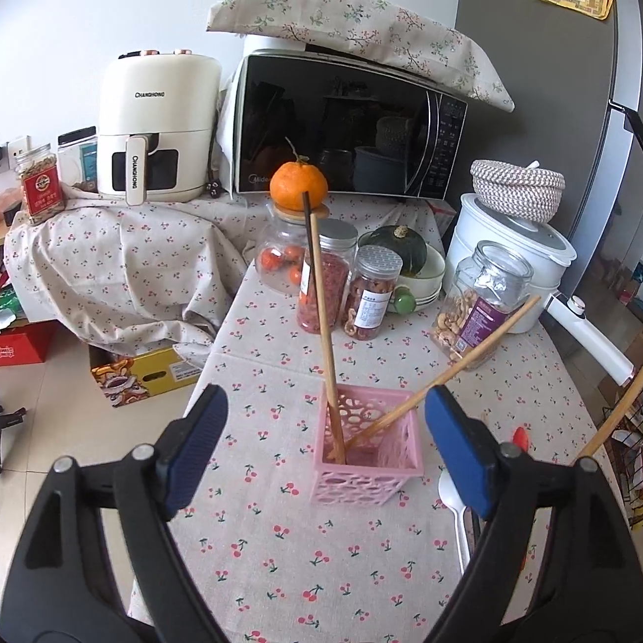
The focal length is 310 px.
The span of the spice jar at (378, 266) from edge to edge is 0.052 m.
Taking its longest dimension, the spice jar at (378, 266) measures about 0.128 m.
